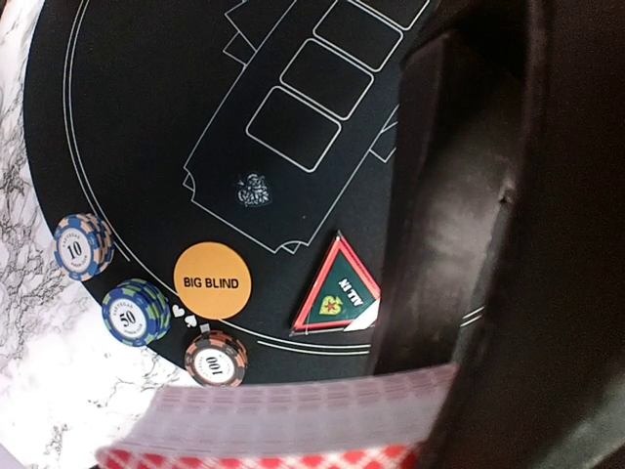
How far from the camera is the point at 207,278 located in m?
0.190

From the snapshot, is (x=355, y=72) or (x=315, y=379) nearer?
(x=355, y=72)

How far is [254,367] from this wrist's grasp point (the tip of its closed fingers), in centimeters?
12.7

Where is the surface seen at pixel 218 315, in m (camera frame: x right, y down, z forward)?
(-0.062, 0.046, 0.195)

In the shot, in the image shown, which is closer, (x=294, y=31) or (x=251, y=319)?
(x=294, y=31)

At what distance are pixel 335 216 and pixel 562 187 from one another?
0.172m

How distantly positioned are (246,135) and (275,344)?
5.10 inches

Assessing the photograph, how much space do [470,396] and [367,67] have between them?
0.188 m

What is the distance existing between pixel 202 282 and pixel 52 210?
5.02 inches

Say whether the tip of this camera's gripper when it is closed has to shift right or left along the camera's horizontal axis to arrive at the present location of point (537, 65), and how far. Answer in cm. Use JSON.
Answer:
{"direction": "right", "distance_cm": 1.6}

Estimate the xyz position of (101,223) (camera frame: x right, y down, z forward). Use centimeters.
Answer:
(-13.8, -1.1, 17.8)

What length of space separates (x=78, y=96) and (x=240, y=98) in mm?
117

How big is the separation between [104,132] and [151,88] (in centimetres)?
4.2

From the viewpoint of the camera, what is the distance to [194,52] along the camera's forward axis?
165 mm

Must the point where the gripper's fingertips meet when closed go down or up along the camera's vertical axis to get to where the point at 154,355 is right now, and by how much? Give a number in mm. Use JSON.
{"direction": "down", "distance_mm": 28}

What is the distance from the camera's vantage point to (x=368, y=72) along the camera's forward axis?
0.172 metres

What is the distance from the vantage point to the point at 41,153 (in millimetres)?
172

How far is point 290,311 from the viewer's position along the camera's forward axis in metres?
0.200

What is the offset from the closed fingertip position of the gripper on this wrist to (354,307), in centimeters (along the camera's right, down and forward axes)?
(2.0, -1.3, 10.3)

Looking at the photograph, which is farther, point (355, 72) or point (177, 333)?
point (177, 333)

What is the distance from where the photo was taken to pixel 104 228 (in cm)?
17.8

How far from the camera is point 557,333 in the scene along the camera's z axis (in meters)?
0.017

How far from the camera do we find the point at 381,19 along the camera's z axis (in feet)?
0.542

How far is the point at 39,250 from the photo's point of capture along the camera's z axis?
0.615 feet

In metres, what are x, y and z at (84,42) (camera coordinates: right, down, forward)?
(-0.160, -0.135, 0.157)
